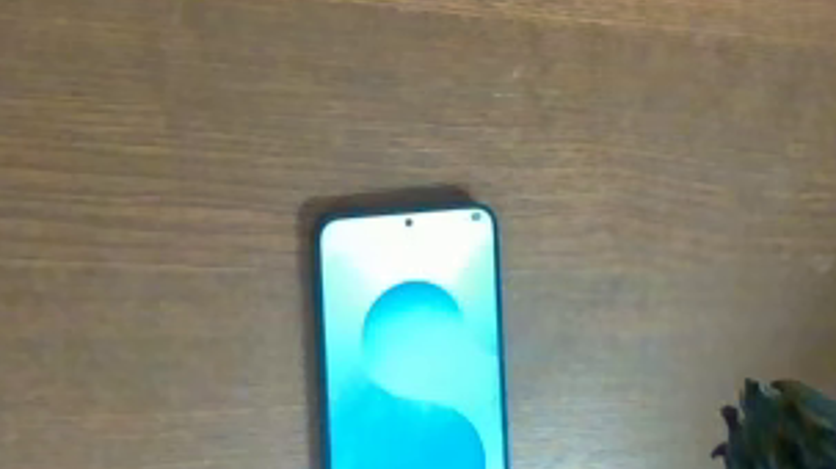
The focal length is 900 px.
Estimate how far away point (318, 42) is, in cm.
35.4
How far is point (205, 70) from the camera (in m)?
0.340
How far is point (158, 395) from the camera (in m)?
0.329
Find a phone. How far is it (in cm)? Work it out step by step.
Position in the image: (406, 263)
Edge pixels: (327, 407), (504, 399)
Apparent size = sqrt((504 - 327)**2 + (407 - 399)**2) = 177 px
Actual size ~ 7.2 cm
Distance = focal length * actual size / apparent size = 900 * 7.2 / 177 = 36.6 cm
